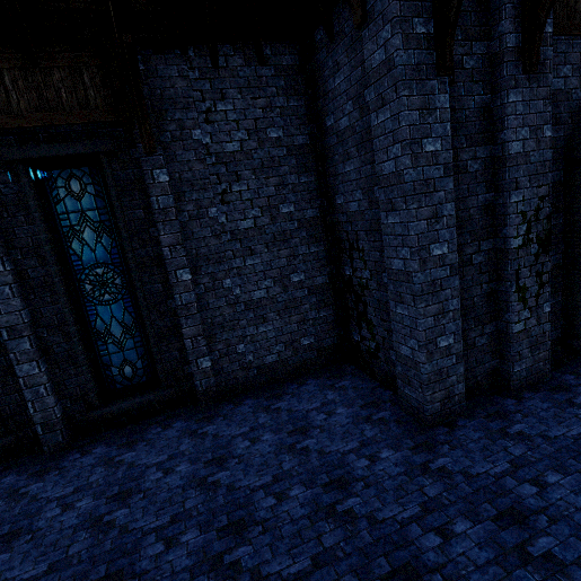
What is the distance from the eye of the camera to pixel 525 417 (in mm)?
5809

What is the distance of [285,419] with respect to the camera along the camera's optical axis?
691 centimetres

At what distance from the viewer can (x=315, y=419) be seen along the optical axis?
22.1 feet

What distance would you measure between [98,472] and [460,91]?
8583 millimetres

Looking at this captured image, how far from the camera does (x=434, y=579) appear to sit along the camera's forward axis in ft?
11.8

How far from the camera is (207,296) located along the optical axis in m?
7.66

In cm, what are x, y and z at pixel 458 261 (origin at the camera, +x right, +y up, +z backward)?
(279, 48, -600)

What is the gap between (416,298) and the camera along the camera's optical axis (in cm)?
550

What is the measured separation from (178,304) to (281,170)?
3.56m

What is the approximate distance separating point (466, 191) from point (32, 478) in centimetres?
893

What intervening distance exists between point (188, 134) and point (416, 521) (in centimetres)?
735

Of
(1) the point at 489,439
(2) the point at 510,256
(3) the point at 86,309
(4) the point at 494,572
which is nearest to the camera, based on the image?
(4) the point at 494,572

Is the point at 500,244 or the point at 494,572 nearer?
the point at 494,572

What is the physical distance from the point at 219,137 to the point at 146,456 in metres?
6.23

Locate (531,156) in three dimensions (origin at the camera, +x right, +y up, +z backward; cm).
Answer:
(387, 215, -582)

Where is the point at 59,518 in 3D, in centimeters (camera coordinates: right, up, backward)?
(-343, -338, -528)

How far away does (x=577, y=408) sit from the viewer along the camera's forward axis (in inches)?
229

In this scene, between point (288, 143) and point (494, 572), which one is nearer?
point (494, 572)

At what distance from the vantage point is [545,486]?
4.46m

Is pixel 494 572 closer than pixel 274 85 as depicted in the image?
Yes

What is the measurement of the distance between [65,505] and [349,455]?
14.6 feet

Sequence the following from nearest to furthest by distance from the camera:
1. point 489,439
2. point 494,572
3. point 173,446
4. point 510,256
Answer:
1. point 494,572
2. point 489,439
3. point 510,256
4. point 173,446

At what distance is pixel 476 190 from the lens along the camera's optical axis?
591 centimetres
